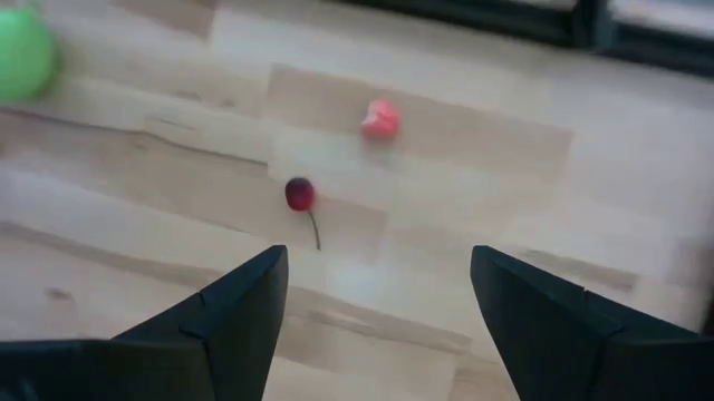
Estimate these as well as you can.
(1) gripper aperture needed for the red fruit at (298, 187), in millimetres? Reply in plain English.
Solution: The span of the red fruit at (298, 187) from edge to edge is 21 mm.
